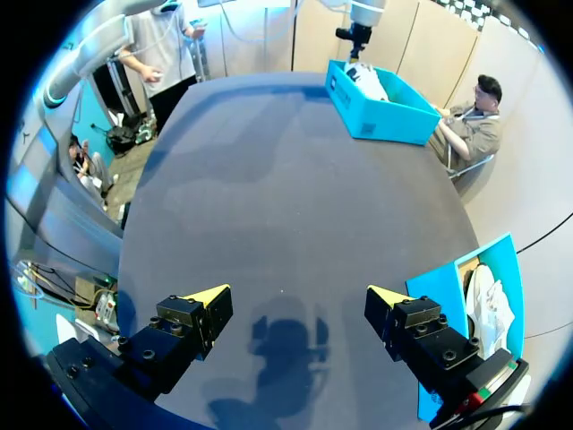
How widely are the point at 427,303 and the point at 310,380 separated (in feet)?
0.962

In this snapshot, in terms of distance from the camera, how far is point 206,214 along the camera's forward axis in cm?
36.5

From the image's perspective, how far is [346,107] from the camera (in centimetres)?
49.2

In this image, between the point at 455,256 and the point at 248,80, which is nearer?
the point at 455,256

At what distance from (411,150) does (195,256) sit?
0.673 m

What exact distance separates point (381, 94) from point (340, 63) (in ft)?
0.866

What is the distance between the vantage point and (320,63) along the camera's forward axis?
146.8 centimetres

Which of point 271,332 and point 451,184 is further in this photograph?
point 451,184

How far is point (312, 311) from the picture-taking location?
29.7 centimetres

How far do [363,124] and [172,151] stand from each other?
1.839 ft

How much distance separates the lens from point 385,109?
40.4 cm

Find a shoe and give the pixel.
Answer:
[489,301]

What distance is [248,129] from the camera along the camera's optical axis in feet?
1.616

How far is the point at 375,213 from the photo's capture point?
391 mm

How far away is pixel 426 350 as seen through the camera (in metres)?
0.043

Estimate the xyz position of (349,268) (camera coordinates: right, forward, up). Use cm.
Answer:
(9.4, 33.5, -8.9)

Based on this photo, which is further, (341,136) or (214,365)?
(341,136)

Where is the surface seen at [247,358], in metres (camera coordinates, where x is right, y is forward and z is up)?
(-0.088, 0.250, -0.236)
